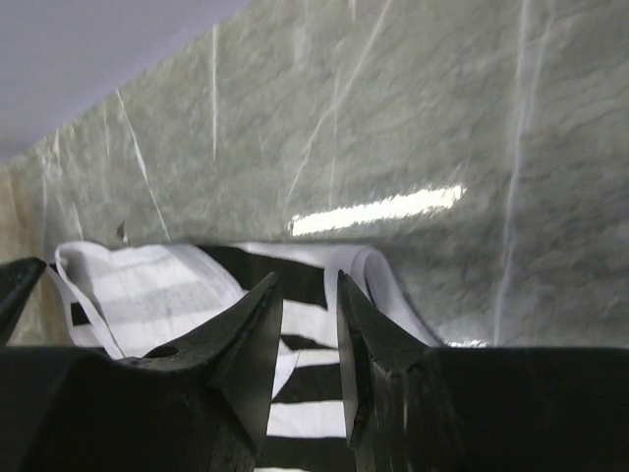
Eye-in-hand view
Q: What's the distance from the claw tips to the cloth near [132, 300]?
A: It measures 18.4 centimetres.
